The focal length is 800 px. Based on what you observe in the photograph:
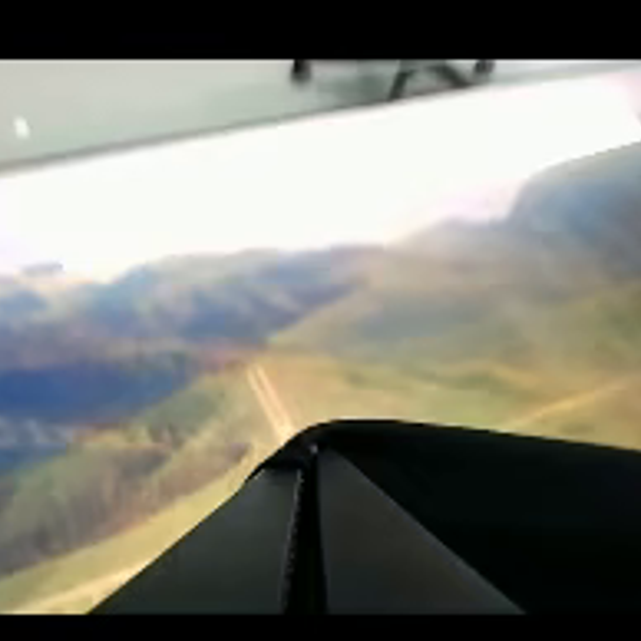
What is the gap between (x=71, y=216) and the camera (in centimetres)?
80.3

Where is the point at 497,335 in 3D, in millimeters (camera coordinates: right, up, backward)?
(180, -15, -812)

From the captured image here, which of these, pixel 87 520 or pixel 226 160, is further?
pixel 226 160

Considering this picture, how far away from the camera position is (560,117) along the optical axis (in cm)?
107.4

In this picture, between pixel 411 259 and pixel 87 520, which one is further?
pixel 411 259

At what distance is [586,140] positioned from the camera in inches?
41.35

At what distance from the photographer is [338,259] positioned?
839mm

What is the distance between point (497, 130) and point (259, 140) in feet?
1.034

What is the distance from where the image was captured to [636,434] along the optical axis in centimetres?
75.7

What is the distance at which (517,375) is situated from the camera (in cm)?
78.1

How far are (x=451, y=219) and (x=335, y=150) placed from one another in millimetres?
162

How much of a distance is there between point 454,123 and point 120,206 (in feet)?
1.475

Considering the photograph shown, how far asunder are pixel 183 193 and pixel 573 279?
0.440m

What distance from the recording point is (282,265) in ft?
2.682

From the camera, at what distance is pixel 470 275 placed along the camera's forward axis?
2.827 ft

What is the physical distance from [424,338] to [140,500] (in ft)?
1.049

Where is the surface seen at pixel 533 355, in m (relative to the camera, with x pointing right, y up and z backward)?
(0.214, -0.035, -0.803)

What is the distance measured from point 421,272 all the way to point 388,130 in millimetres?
236

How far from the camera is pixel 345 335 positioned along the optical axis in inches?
30.39

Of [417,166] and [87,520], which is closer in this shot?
[87,520]

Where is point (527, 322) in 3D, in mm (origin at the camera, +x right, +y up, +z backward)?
(216, -2, -834)
